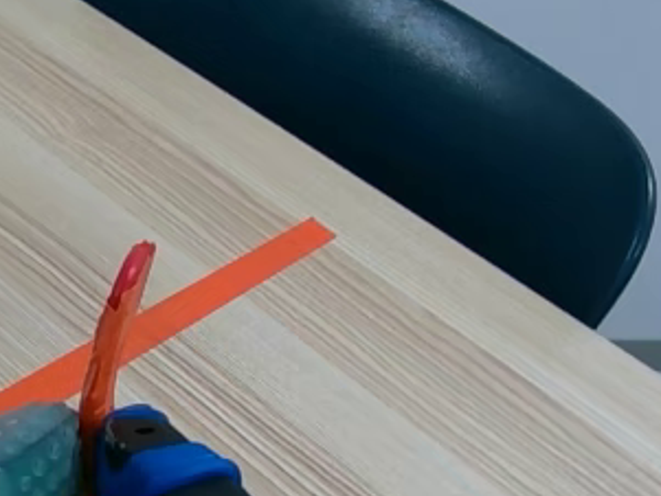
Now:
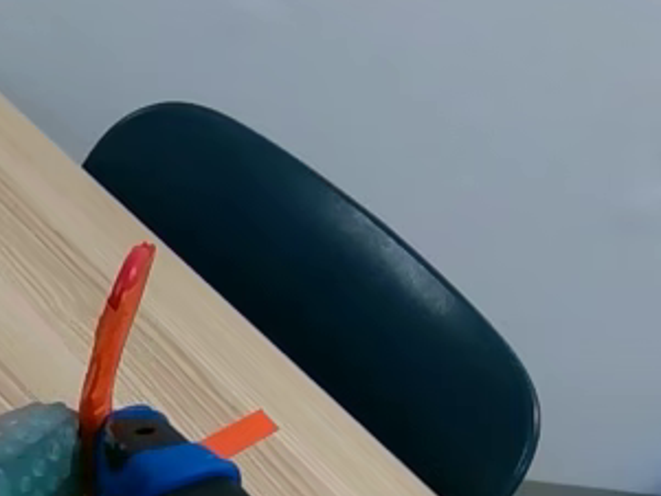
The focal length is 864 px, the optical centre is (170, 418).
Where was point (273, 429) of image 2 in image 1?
[330, 236]
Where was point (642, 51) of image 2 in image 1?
out of view
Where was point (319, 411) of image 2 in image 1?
[382, 215]
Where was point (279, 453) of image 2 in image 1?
[341, 261]
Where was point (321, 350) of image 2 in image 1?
[375, 153]
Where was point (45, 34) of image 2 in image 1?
out of view
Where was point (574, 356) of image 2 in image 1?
hidden
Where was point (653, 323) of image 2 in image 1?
out of view
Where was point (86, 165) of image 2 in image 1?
out of view
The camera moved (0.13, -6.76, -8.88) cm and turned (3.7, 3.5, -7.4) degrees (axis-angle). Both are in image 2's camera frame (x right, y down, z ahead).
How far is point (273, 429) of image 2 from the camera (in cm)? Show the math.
In image 1: (330, 236)
Lens distortion: small
With the camera's turn undone = (330, 236) rotated by (-3.7, -3.5, 7.4) degrees = (293, 313)
Disparity in y = 313 - 429 = -116 px
Pixels from centre = 313 - 418 = -105 px
Depth = (focal length * move down - pixels from centre * move ahead) / disparity = (864 * (-6.76) - (-105) * (-8.88)) / (-116) = (-5840.64 - 932.4) / (-116) = -6773.04 / (-116) = 58.4 cm
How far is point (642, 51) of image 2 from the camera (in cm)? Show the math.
In image 1: out of view, so can't triangulate
Depth: about 103.0 cm
